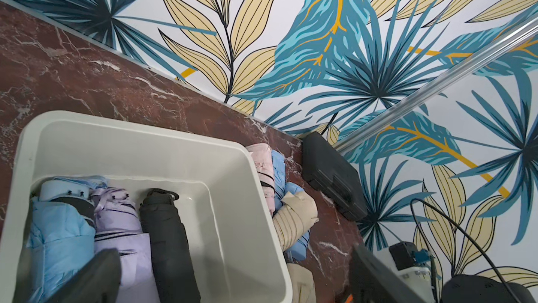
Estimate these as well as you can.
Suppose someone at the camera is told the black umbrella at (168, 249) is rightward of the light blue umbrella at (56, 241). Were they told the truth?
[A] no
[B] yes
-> B
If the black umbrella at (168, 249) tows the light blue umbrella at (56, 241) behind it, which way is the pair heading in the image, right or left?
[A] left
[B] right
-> B
